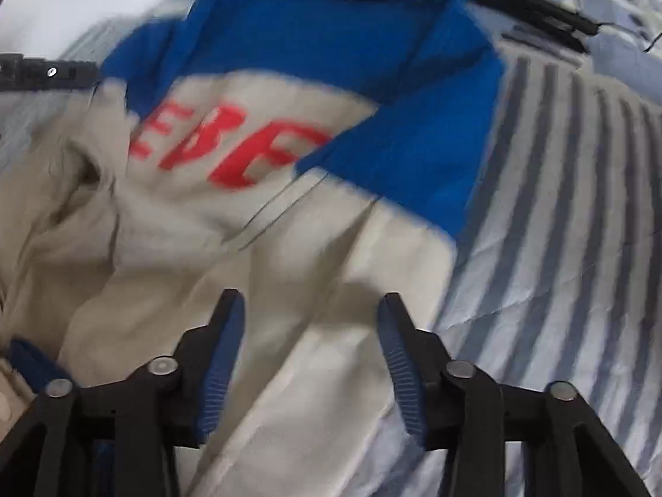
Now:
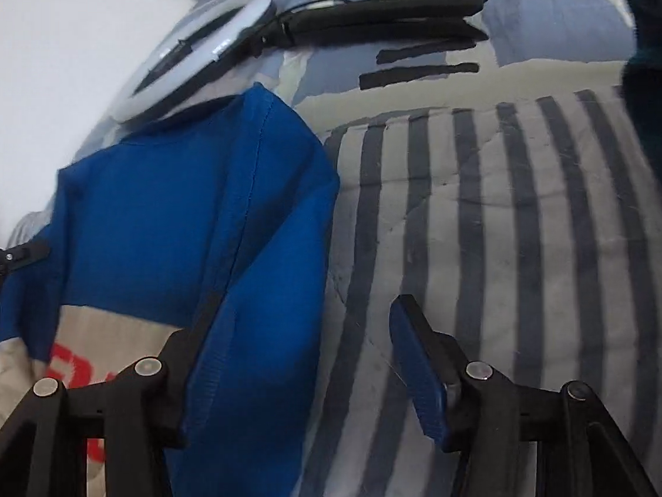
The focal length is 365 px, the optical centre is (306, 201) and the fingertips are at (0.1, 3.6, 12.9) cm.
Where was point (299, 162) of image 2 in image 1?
[479, 46]
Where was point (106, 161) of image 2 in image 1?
out of view
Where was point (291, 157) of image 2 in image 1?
[475, 42]
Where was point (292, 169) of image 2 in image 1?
[473, 48]
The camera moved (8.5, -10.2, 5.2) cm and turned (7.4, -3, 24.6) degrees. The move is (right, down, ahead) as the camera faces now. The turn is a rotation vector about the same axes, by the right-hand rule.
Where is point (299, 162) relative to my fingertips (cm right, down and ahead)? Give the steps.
Same point in image 1: (479, 46)
Lens distortion: too large to triangulate
Depth ≈ 17.9 cm
Right of the camera = (x − centre x) × depth ÷ focal length = (299 − 306) × 17.9 ÷ 365 = -0.3 cm
Down from the camera = (y − centre y) × depth ÷ focal length = (162 − 201) × 17.9 ÷ 365 = -1.9 cm
Offset = (right, down, depth) − fingertips = (-0.3, -1.9, 17.9) − (0.1, 3.6, 12.9) = (-0.4, -5.5, 5.0) cm
Is that point where the fingertips would close? no
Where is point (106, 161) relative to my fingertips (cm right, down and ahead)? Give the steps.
Same point in image 1: out of view, so can't triangulate
Depth ≈ 29.9 cm
Right of the camera ≈ -18.5 cm
Down from the camera ≈ -3.7 cm
Offset = (right, down, depth) − fingertips = (-18.5, -3.7, 29.9) − (0.1, 3.6, 12.9) = (-18.6, -7.3, 17.0) cm
Is that point where the fingertips would close? no
